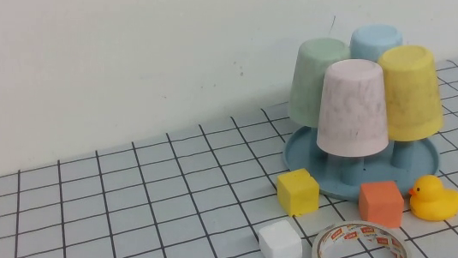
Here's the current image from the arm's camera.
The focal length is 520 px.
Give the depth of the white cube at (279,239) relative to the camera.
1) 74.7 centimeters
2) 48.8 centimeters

2)

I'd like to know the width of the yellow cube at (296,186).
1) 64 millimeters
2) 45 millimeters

2)

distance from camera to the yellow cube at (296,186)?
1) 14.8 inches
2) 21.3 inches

2)

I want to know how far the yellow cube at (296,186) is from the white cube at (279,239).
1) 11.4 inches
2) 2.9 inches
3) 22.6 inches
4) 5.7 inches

2)

